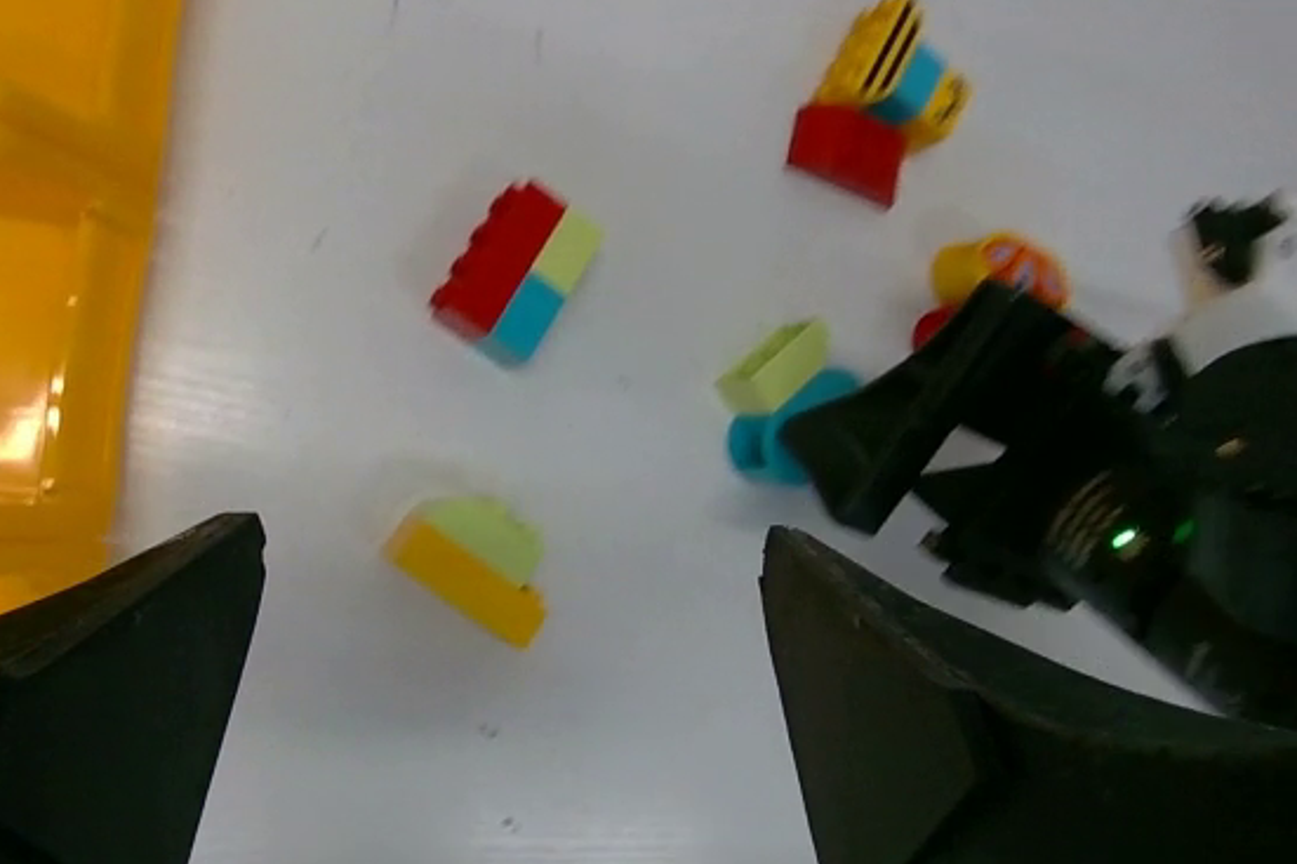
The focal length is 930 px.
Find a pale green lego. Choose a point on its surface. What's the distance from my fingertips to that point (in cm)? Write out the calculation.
Where the fingertips would meet: pixel (506, 542), depth: about 14.9 cm
Pale green lego: pixel (782, 366), depth: about 40.8 cm
Forward = object depth - fingertip depth = 40.8 - 14.9 = 25.9 cm
Right of the fingertips: about 11.1 cm
Down from the fingertips: about -4.9 cm
Straight-line distance = sqrt(forward^2 + right^2 + down^2) = sqrt(25.9^2 + 11.1^2 + (-4.9)^2) = 28.6 cm
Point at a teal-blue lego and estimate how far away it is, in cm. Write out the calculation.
Position in the image: (907, 102)
Edges: (885, 122), (937, 55)
Size in pixels = sqrt((937 - 885)^2 + (122 - 55)^2) = 85 px
Actual size: about 4.1 cm
Distance from the camera = focal length * actual size / size in pixels = 930 * 4.1 / 85 = 44.9 cm
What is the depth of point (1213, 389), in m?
0.224
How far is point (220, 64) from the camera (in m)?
0.358
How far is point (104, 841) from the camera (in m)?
0.099
